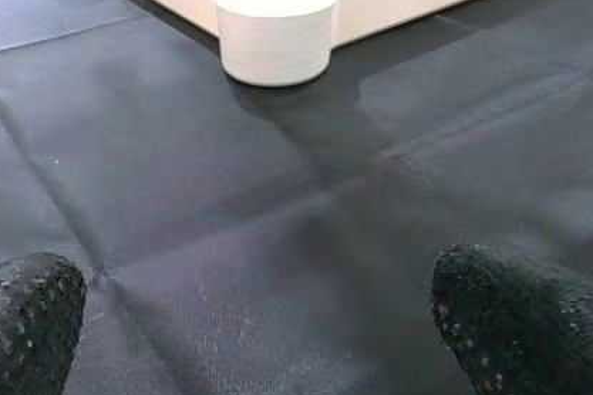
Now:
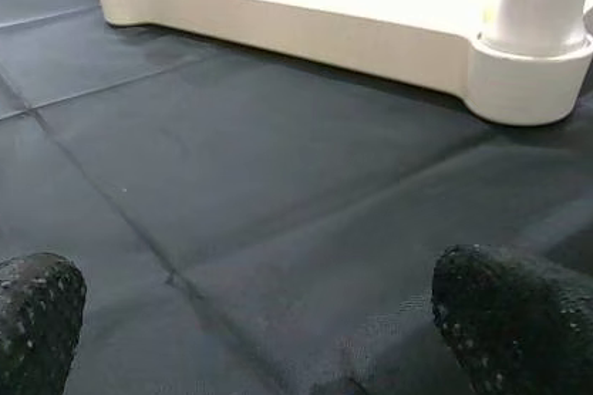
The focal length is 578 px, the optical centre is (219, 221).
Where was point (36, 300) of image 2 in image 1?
on the gripper
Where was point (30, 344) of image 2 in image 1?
on the gripper
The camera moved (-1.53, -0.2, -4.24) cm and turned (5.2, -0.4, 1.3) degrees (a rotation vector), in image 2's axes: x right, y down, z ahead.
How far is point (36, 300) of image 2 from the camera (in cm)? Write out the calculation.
In image 1: it moves with the camera, so can't triangulate
Depth by eye ≈ 8.2 cm
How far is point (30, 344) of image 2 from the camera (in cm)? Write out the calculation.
In image 1: it moves with the camera, so can't triangulate
Depth by eye ≈ 7.7 cm
